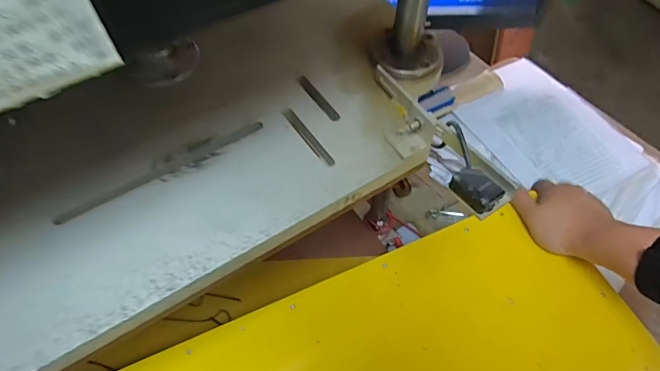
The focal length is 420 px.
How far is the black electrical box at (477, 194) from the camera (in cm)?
27.5
